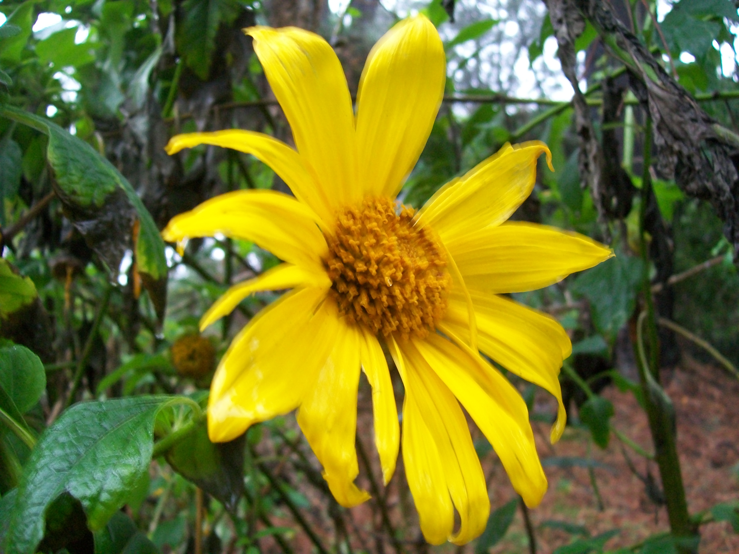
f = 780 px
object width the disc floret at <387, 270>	2.7cm
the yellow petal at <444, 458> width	1.4cm
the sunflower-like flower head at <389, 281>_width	11.6cm
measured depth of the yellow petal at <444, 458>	15.6cm
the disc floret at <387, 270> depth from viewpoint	17.9cm
